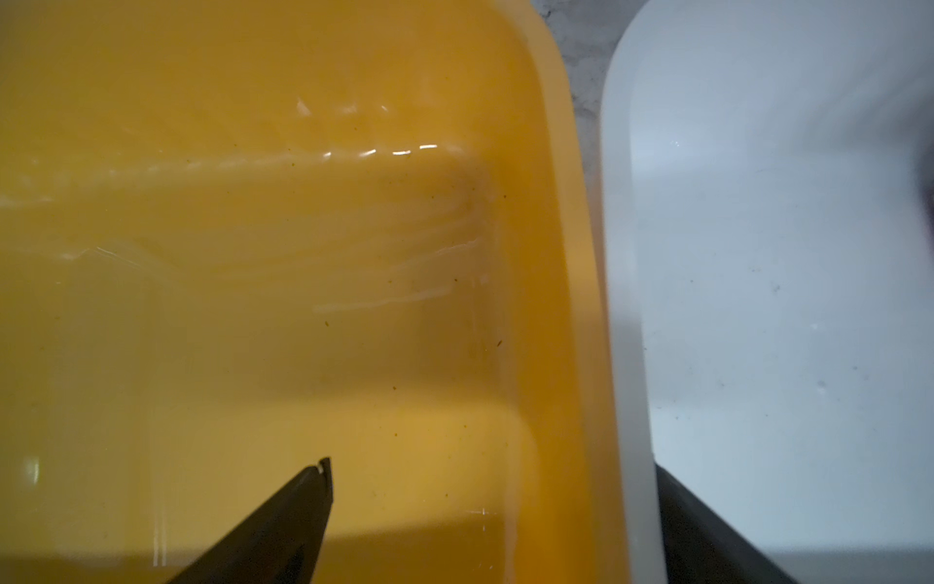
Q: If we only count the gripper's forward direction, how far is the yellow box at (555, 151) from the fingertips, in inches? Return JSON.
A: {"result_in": 1.2}
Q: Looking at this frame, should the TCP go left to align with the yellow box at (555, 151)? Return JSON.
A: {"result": false}
